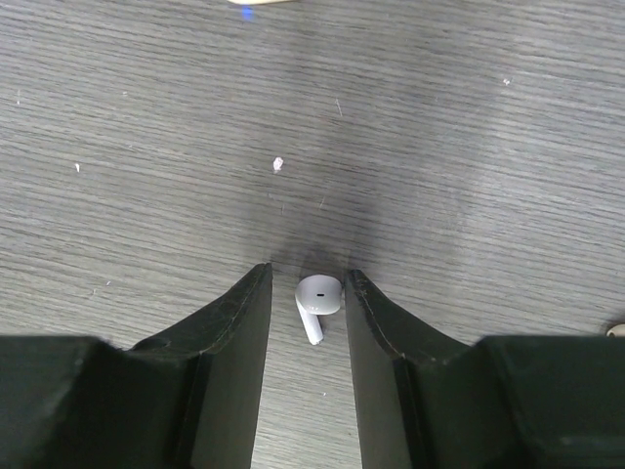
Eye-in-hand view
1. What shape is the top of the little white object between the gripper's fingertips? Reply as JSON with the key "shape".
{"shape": "round"}
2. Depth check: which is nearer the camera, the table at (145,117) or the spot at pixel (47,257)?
table at (145,117)
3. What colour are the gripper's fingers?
Black or very dark grey
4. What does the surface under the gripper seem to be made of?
It seems to be made of wood or a wood-look laminate, with a visible grain.
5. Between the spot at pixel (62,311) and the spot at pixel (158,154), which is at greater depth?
spot at pixel (62,311)
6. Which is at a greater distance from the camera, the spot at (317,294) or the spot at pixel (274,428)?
spot at pixel (274,428)
